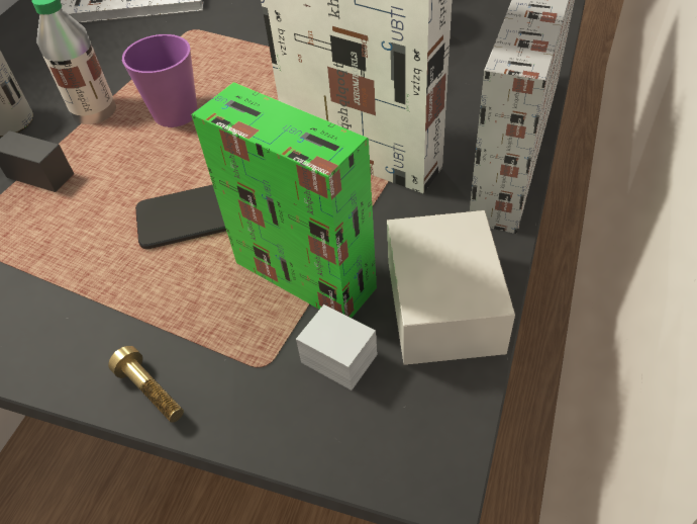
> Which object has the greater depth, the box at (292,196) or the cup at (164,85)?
the cup
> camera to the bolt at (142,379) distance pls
62.7 cm
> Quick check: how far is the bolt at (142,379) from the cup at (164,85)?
39.4 cm
